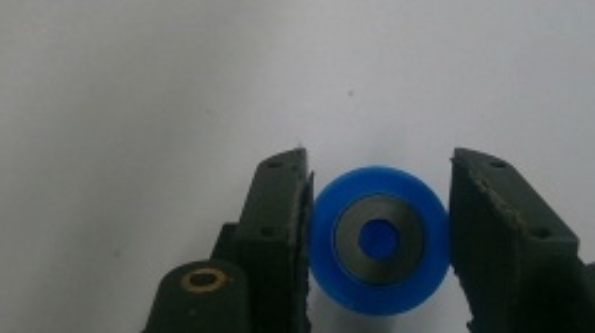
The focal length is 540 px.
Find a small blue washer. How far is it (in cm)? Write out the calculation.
Pixel: (378, 292)
Opposite edges: (380, 166), (380, 314)
Span in pixels = 314 - 166 = 148 px
Physical span ≈ 2.4 cm
Distance = focal length * physical span / span in pixels = 540 * 2.4 / 148 = 8.8 cm
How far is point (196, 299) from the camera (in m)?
0.066
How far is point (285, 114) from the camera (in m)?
0.147
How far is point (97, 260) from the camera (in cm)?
12.8
